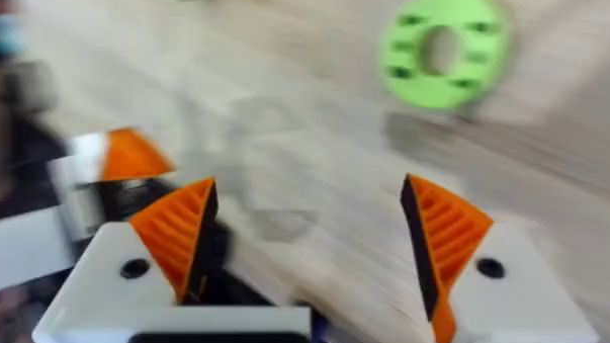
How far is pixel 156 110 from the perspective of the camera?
0.54 metres

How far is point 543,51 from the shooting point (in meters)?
0.26

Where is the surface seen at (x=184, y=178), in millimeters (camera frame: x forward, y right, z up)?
(544, -178, -10)

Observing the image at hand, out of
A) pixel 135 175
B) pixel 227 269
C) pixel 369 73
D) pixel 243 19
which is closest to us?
pixel 135 175

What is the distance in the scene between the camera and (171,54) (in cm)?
48.9

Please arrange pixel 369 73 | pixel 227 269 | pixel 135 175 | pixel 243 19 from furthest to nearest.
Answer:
pixel 227 269
pixel 243 19
pixel 369 73
pixel 135 175

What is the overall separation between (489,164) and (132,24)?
1.619ft

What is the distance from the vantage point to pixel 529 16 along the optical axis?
0.26 metres

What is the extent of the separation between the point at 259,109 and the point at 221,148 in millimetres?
88

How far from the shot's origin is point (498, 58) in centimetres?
26.0

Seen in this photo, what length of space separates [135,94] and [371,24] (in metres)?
0.39

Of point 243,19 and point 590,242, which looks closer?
point 590,242

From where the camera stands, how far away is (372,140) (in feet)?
1.17

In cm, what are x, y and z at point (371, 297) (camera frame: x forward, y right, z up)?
(41.3, 7.4, -14.1)

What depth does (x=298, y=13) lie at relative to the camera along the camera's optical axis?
36.4 cm

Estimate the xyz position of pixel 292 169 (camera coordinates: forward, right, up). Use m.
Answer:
(0.424, -0.014, 0.002)

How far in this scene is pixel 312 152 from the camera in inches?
15.81

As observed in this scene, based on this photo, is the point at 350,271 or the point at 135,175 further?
the point at 350,271

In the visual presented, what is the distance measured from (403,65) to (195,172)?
13.30 inches

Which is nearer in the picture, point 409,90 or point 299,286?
point 409,90

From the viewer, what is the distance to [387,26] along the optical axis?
12.50 inches

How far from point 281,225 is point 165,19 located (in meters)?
0.31

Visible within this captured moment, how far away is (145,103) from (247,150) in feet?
0.67
